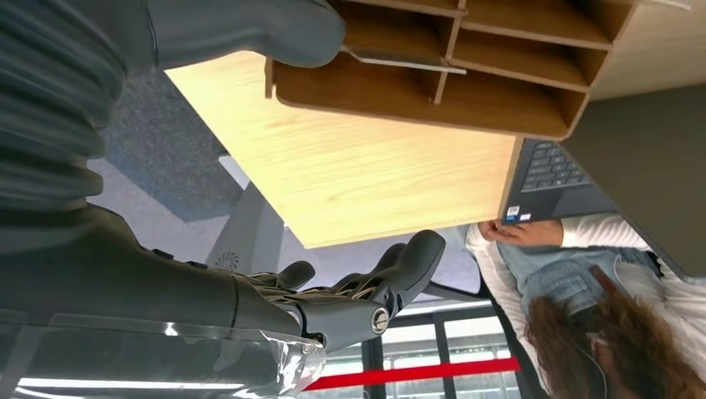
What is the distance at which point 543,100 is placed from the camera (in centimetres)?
25.6

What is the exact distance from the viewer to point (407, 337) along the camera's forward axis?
131.40 inches

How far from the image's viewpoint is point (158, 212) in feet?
6.390

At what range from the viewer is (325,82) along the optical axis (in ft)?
0.724

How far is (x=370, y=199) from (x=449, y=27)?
35.3 centimetres

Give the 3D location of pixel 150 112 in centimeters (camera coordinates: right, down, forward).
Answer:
(-78.3, -35.5, 138.0)

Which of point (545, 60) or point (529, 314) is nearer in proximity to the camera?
point (545, 60)

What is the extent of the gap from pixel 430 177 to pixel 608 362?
0.596 m

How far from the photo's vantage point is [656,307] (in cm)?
70.2

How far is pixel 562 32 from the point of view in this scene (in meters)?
0.213

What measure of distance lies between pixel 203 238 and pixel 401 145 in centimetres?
203.2

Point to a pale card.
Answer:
(400, 62)

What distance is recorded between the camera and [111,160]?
1586 millimetres

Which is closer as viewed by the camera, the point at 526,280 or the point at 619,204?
the point at 619,204

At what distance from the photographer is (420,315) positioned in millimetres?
3398

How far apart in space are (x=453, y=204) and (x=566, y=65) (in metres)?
0.340

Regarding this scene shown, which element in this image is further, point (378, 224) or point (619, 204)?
point (378, 224)

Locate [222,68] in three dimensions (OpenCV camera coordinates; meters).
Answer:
(-0.125, -0.131, 0.343)
